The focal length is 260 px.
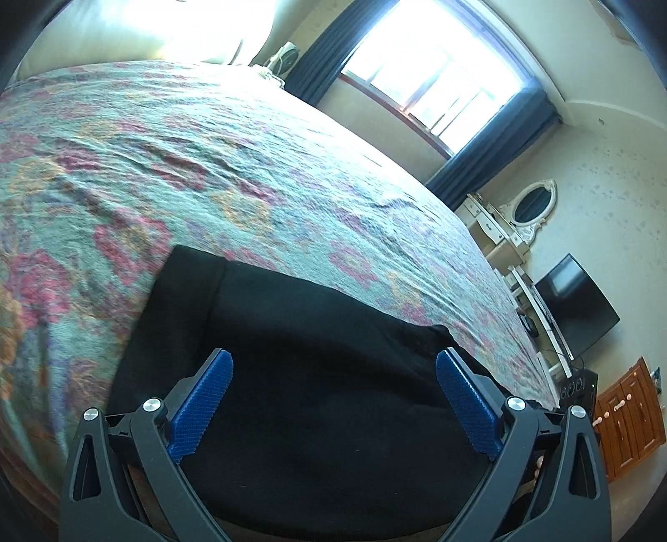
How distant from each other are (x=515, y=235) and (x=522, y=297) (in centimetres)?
85.3

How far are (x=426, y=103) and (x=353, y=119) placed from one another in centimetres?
104.9

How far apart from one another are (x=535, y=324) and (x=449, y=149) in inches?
99.48

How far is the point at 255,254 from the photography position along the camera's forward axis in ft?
0.770

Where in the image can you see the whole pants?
(317,375)

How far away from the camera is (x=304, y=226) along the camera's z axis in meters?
0.324

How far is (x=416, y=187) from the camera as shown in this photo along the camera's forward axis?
1304mm

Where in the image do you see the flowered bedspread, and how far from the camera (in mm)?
[250,179], 328 mm

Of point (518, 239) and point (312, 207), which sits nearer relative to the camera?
point (312, 207)

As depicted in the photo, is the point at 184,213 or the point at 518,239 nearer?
the point at 184,213

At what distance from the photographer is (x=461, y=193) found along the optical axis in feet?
9.933

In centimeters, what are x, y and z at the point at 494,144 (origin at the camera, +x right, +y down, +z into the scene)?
(218.1, -181.1, 258.7)

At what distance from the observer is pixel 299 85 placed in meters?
2.327

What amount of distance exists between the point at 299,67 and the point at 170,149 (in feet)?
9.683

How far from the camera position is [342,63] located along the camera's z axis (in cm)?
219.8

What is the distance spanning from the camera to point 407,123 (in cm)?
277.8

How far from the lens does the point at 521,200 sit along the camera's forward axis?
259.7 cm

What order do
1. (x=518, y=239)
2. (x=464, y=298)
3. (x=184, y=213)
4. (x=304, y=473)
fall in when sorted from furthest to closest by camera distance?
(x=518, y=239) → (x=464, y=298) → (x=184, y=213) → (x=304, y=473)

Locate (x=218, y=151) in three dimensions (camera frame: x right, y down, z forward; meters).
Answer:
(-0.173, -0.193, 0.328)
